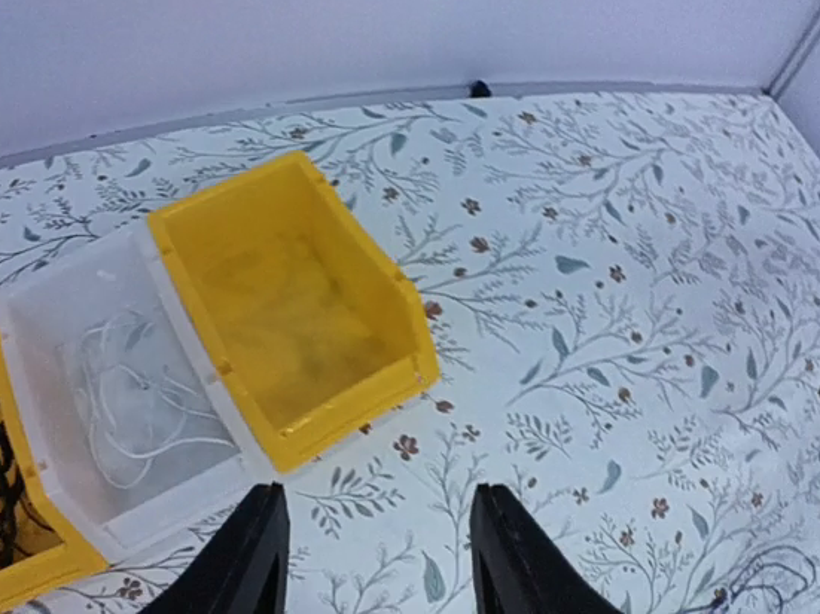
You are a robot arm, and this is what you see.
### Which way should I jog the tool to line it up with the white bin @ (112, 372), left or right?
Measured against the claw, the white bin @ (112, 372) lies left.

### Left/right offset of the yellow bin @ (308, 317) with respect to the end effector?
The lateral shift required before the jaws line up with the yellow bin @ (308, 317) is 51 millimeters left.

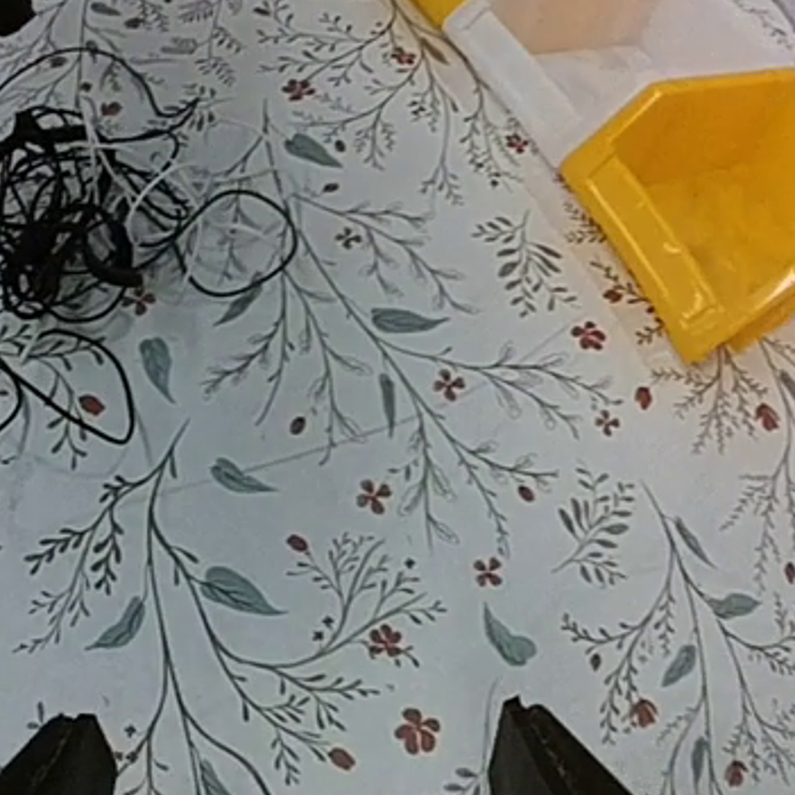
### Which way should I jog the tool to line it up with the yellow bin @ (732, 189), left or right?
Measured against the claw, the yellow bin @ (732, 189) lies right.

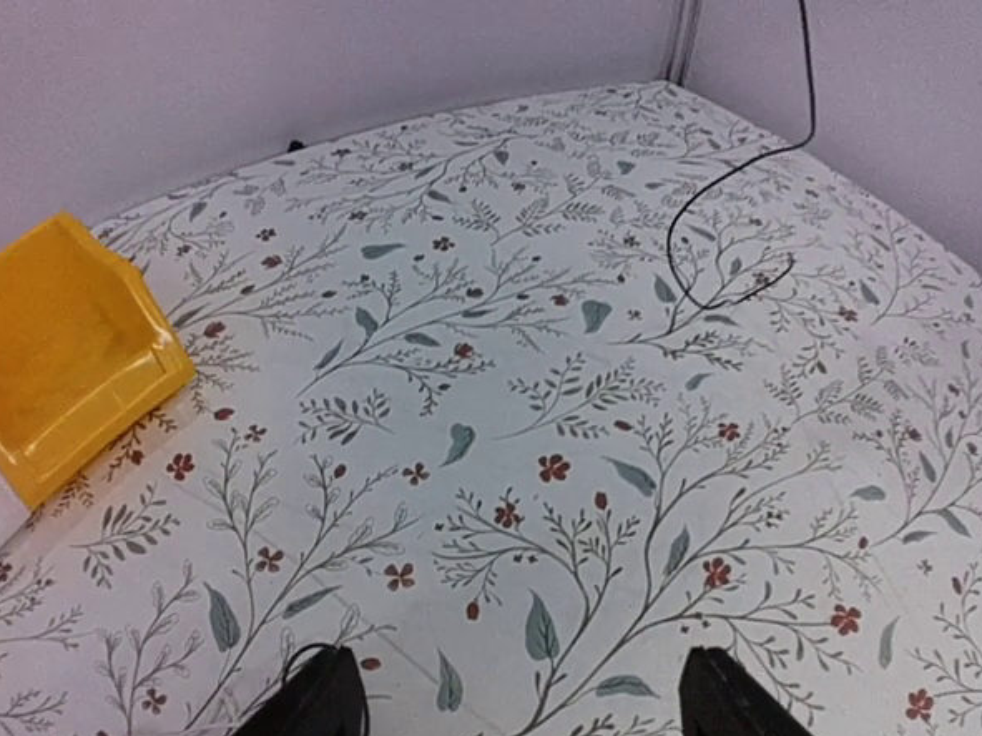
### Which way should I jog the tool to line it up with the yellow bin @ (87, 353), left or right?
Measured against the claw, the yellow bin lies left.

